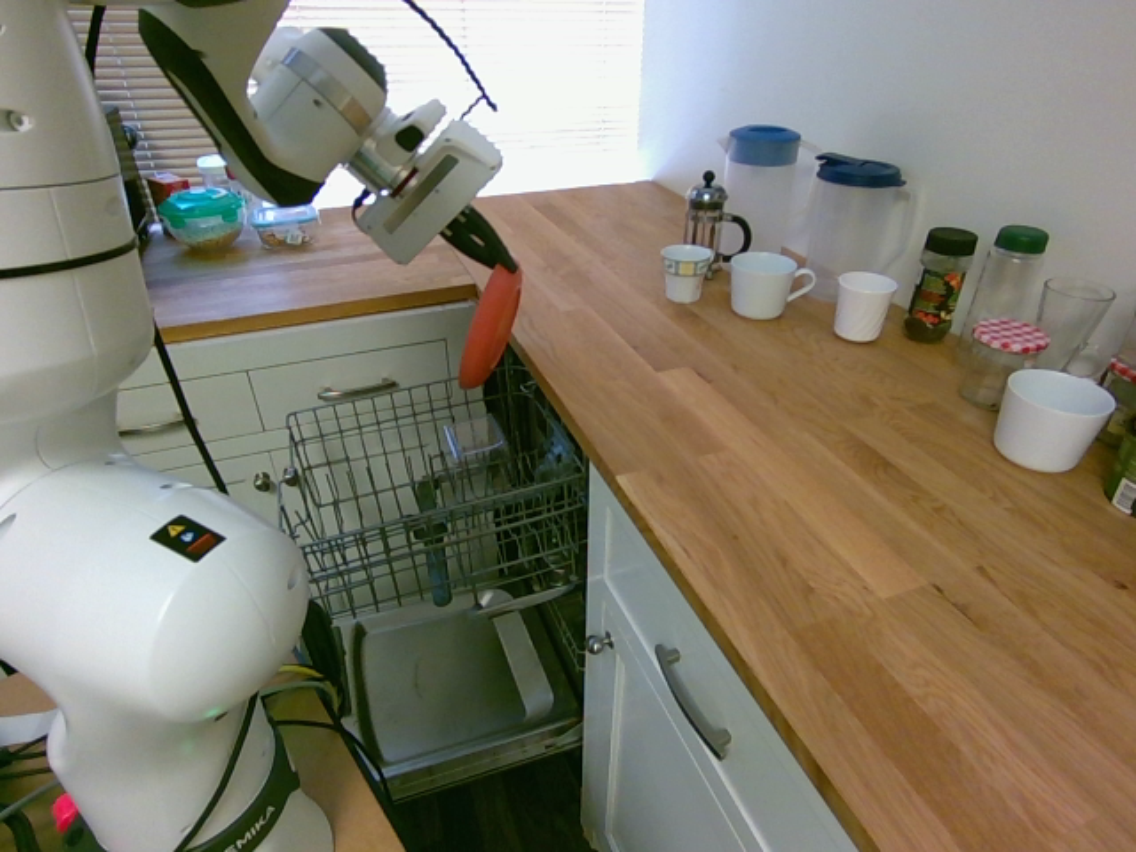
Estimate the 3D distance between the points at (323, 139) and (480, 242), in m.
0.229
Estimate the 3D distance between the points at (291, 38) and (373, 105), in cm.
11.3
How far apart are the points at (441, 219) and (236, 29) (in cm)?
35.8
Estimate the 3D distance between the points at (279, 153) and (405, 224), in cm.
21.3
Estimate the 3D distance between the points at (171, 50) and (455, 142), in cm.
31.1
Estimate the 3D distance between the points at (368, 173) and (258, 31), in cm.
27.9
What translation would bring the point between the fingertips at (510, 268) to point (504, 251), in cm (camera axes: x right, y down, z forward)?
-0.6, -2.0, -1.1
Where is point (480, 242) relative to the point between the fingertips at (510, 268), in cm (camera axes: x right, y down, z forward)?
-3.5, -2.6, -3.2
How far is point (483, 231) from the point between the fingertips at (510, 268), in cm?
6.0
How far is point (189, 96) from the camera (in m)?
0.554
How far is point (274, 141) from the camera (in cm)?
64.8
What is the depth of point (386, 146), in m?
0.764
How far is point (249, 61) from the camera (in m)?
0.525
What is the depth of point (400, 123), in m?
0.774
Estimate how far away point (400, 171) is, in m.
0.793
